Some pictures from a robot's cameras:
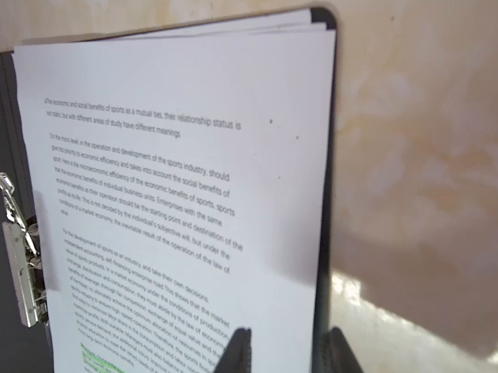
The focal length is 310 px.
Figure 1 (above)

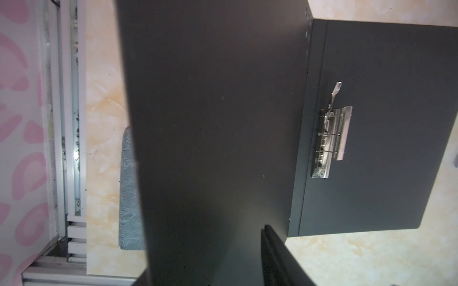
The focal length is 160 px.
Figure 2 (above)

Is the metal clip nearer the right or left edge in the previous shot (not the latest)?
left
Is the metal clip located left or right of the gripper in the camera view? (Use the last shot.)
right
